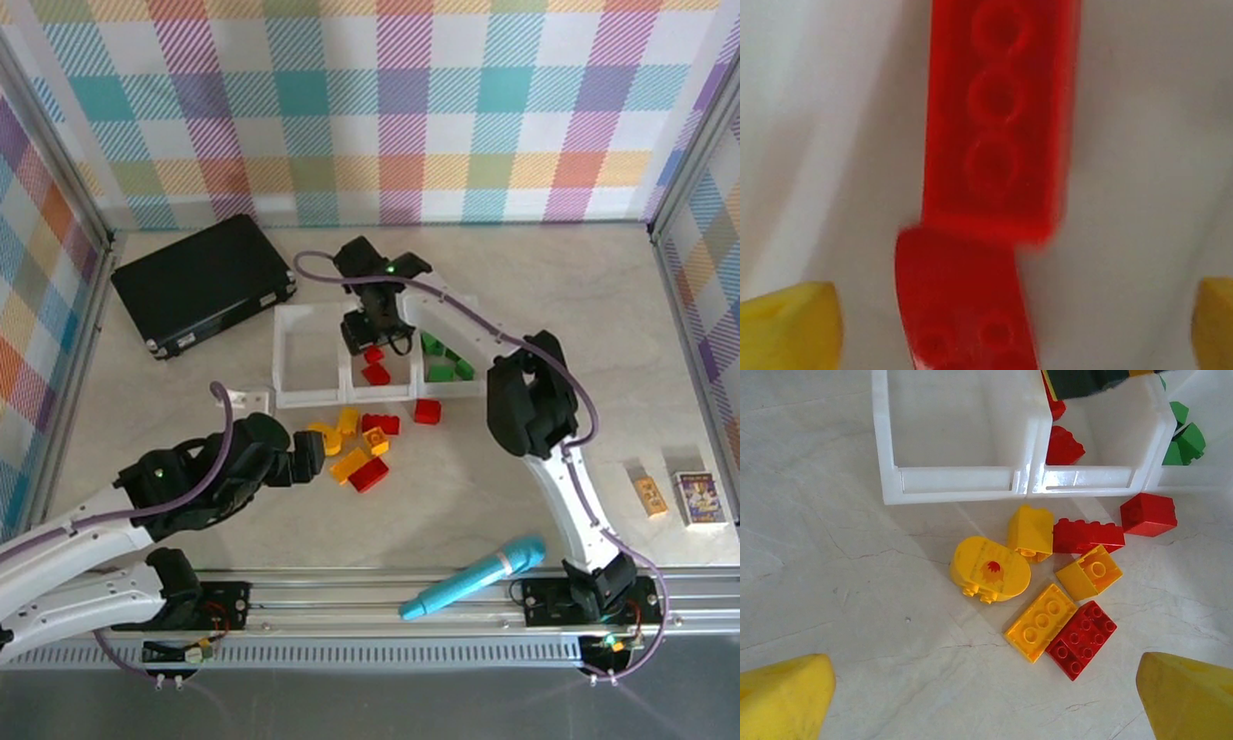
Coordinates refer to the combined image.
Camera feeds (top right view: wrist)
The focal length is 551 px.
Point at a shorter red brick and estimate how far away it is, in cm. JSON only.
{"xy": [966, 347], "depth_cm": 13.8}
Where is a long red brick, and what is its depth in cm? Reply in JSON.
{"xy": [998, 102], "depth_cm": 11.9}
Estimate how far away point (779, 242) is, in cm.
15.7
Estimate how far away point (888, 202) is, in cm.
15.3
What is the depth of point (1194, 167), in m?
0.153
